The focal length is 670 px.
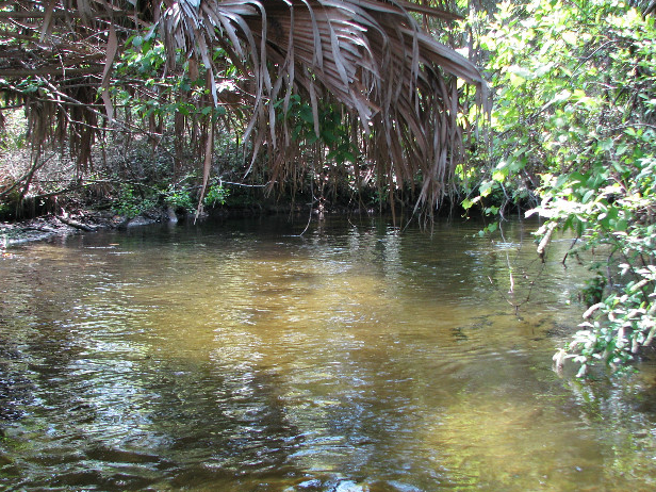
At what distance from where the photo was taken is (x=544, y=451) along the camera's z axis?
4.33m

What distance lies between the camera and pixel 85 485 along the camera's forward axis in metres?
3.81

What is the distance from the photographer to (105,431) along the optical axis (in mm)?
4625

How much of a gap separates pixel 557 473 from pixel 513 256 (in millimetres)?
9662

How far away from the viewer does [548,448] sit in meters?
4.36

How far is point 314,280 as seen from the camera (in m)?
10.8

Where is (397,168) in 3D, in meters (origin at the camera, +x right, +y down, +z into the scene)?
(0.33, -0.36, 3.15)

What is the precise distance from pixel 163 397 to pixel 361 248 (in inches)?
386

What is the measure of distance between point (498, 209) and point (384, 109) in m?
3.37

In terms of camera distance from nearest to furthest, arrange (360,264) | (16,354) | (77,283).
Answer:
(16,354) → (77,283) → (360,264)

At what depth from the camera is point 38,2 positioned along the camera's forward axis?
4.14 meters

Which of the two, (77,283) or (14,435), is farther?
(77,283)

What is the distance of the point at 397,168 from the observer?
3.15m

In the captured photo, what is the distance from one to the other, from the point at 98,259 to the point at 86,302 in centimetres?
425

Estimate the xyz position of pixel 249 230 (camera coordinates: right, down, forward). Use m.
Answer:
(-2.24, -0.44, 19.04)

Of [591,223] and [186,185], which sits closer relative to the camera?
[591,223]

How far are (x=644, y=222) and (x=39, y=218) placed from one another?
16235 mm

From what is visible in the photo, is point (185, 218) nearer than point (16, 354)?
No

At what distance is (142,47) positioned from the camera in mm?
3157

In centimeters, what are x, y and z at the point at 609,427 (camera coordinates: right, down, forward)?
(198, 128, 470)

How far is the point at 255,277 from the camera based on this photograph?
36.4 feet

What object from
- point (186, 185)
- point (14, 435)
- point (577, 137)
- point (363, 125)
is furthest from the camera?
point (186, 185)

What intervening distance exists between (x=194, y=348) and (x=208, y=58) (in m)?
4.66
